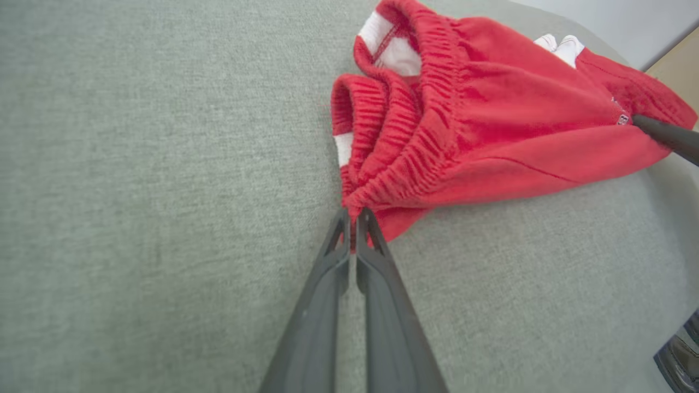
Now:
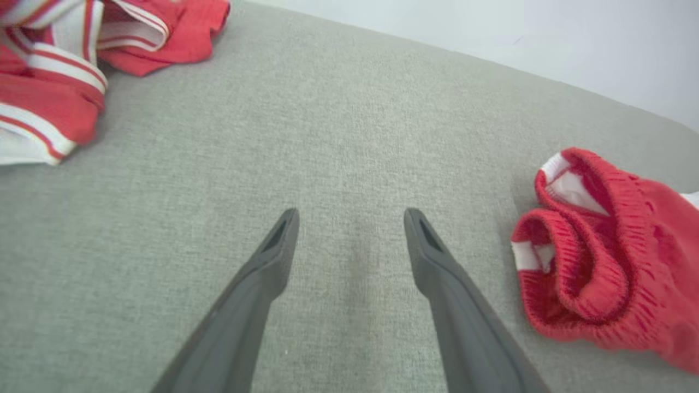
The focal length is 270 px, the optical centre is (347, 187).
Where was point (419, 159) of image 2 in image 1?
[229, 85]
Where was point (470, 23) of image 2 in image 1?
out of view
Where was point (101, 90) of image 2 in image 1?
out of view
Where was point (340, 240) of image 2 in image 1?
[85, 241]
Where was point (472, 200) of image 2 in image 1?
[312, 128]
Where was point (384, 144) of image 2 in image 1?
[169, 75]
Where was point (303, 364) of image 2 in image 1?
out of view
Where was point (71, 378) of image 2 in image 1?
out of view
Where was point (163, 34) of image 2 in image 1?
out of view
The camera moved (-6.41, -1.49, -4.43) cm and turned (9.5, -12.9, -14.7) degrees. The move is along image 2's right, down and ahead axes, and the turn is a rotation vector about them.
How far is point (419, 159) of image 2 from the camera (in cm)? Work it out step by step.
In image 1: (229, 85)
Lens distortion: small
Corrected for the turn = (229, 85) rotated by (-9.5, 12.9, 14.7) degrees = (320, 121)
Shift in x = 320 - 419 = -99 px
Pixels from centre = 320 - 347 = -27 px
Depth = (focal length * move right - pixels from centre * move ahead) / shift = (270 * (-6.41) - (-27) * (-4.43)) / (-99) = (-1730.7 - 119.61) / (-99) = -1850.31 / (-99) = 18.7 cm
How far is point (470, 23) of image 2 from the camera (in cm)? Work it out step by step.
In image 1: out of view, so can't triangulate
Depth by eye ≈ 48.3 cm
